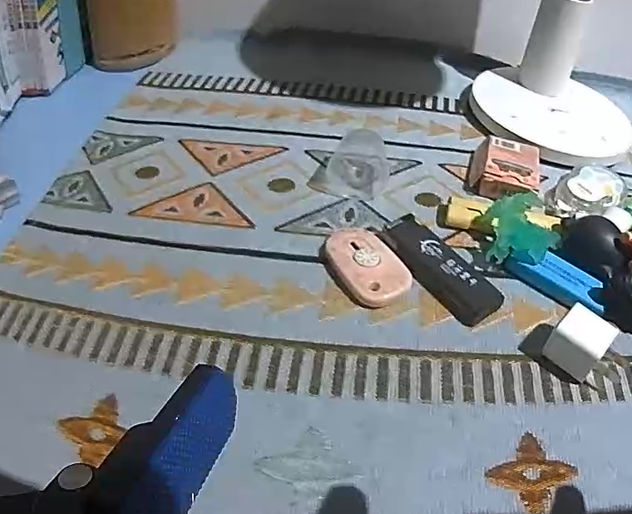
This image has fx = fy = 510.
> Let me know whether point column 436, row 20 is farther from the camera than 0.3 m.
Yes
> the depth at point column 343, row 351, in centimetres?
It's roughly 25.3 cm from the lens.
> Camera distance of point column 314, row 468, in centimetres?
The depth is 20.9 cm.
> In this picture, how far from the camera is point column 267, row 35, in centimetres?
Roughly 50.4 cm from the viewpoint.
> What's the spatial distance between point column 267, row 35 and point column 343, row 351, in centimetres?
Straight line: 38.1 cm.
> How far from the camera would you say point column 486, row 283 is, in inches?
Estimated at 10.6 in.
